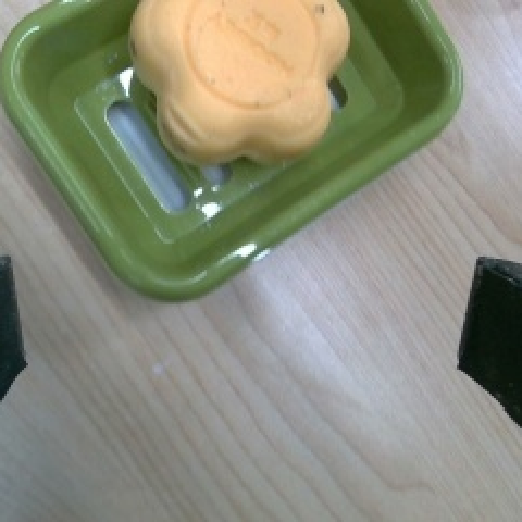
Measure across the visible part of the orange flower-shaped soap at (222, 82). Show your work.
Real size ≈ 5.3 cm
Endpoints: (142, 82), (329, 82)
Size in pixels = 329 − 142 = 187 px
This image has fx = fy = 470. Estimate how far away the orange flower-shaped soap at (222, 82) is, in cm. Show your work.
Distance from the camera = focal length × real size ÷ size in pixels = 470 × 5.3 ÷ 187 = 13.3 cm
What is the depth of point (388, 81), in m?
0.161
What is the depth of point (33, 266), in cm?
16.3
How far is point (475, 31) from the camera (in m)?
0.196
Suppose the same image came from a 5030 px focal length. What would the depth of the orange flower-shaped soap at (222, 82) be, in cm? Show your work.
Distance from the camera = focal length × real size ÷ size in pixels = 5030 × 5.3 ÷ 187 = 142.6 cm
